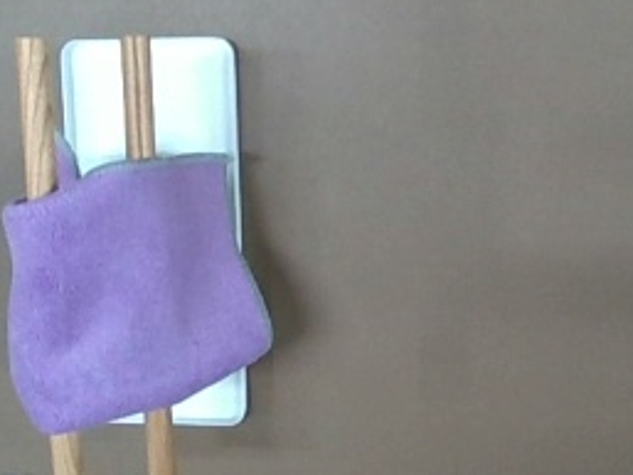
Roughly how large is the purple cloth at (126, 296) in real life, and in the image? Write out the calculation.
True span ≈ 12.4 cm
Edge pixels: (94, 170), (155, 406)
Span in the image = √((155 − 94)² + (406 − 170)²) = 244 px
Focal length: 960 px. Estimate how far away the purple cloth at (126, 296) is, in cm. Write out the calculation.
Distance = focal length × true span ÷ span in the image = 960 × 12.4 ÷ 244 = 48.8 cm
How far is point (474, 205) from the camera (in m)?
0.57
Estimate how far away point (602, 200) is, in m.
0.56
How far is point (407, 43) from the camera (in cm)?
56.4
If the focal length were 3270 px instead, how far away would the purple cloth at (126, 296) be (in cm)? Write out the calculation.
Distance = focal length × true span ÷ span in the image = 3270 × 12.4 ÷ 244 = 166.2 cm
